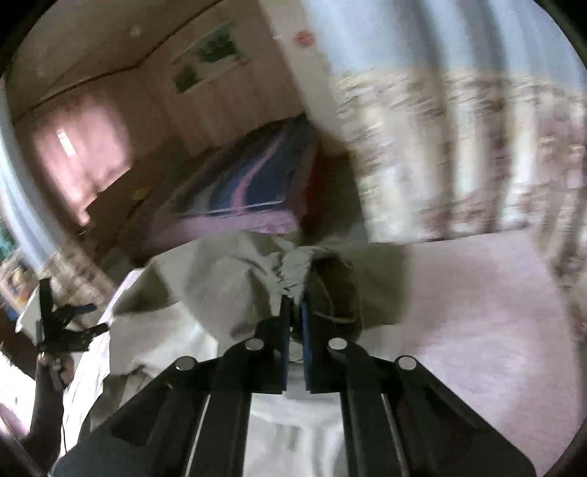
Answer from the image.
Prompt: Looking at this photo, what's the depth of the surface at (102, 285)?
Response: 41.5 inches

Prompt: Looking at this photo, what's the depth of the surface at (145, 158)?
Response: 99.5 inches

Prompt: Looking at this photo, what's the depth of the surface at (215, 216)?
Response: 52.8 inches

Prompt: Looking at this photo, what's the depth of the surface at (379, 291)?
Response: 9.8 inches

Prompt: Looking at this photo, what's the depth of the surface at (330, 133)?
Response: 85.6 inches

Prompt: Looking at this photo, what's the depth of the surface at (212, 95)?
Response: 100.6 inches

